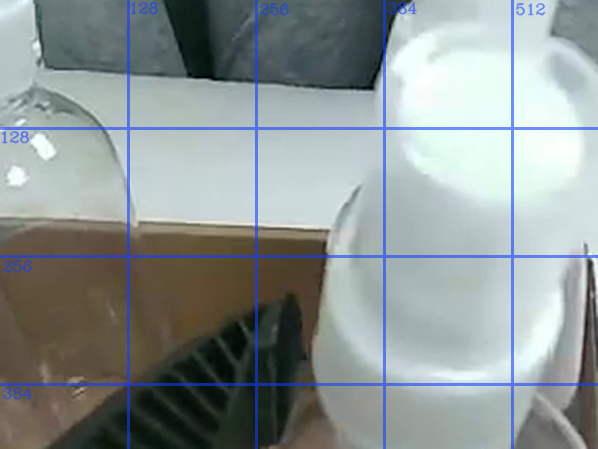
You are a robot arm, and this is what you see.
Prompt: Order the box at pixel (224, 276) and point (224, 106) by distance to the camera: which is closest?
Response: the box at pixel (224, 276)

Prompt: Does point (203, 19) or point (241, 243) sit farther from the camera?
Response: point (203, 19)

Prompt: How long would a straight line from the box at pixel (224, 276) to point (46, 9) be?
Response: 21.3 centimeters

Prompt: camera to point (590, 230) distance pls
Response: 28.5 centimeters

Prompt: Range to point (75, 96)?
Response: 38.8 centimeters

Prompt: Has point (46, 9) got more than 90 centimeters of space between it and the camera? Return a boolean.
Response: false

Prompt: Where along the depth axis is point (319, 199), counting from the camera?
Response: 31.5 centimeters

